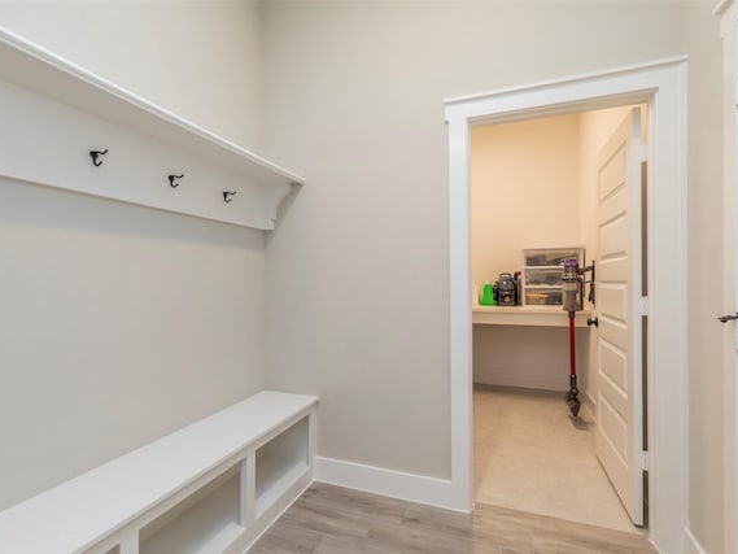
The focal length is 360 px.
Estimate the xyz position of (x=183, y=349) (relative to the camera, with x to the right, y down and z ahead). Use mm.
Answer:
(-858, 336, 1678)

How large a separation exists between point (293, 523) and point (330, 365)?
779mm

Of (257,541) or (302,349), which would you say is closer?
(257,541)

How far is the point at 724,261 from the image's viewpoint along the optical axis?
1.25 meters

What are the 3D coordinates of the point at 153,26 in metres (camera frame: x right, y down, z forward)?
(-0.93, -1.08, 1.57)

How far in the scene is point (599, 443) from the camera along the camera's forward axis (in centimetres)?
233

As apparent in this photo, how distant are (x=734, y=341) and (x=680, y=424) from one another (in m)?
0.53

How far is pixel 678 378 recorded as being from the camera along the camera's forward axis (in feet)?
4.99

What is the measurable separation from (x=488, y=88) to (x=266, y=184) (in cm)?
130

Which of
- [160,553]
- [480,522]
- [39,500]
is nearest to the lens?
[39,500]

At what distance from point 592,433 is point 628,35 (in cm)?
260

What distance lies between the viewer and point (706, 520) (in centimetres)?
138

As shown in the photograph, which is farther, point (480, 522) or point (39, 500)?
point (480, 522)

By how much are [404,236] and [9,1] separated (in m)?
1.66

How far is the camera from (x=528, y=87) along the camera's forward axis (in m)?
1.71

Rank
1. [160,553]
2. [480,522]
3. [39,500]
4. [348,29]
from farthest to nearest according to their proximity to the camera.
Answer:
1. [348,29]
2. [480,522]
3. [160,553]
4. [39,500]

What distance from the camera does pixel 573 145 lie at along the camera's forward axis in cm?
364

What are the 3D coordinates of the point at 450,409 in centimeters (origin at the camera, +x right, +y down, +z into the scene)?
(42, 67, 185)

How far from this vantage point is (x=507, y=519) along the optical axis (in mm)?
1778

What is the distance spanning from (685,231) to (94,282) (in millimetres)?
2332

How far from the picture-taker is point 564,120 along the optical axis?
3.65 meters

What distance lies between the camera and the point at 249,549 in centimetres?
158
